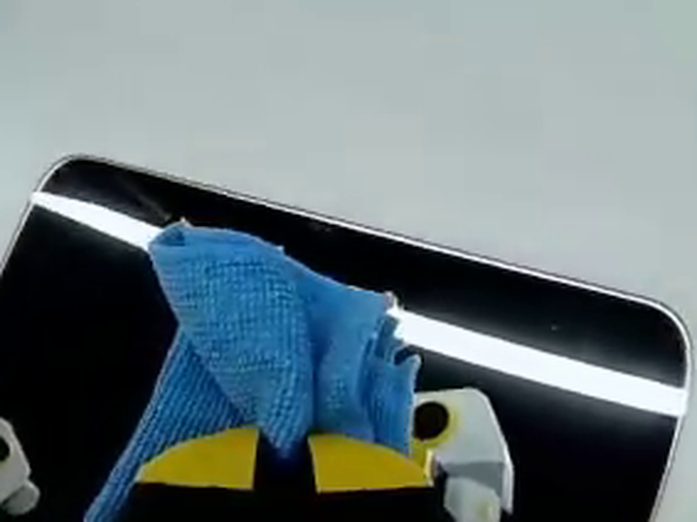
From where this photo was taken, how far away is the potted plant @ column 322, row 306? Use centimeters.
Not in this picture
